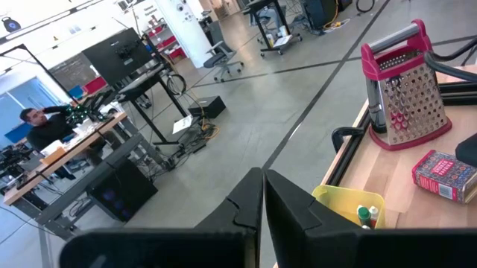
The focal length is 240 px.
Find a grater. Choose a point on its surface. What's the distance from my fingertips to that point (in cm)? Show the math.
Where the fingertips would meet: pixel (263, 178), depth ~ 11.0 cm
Grater: pixel (410, 120), depth ~ 50.7 cm
Forward = object depth - fingertip depth = 50.7 - 11.0 = 39.7 cm
Right of the fingertips ~ 35.0 cm
Down from the fingertips ~ -5.3 cm
Straight-line distance = sqrt(forward**2 + right**2 + down**2) = sqrt(39.7**2 + 35.0**2 + (-5.3)**2) = 53.2 cm
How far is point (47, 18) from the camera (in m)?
4.27
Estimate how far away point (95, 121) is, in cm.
271.8
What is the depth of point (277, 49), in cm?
426.5
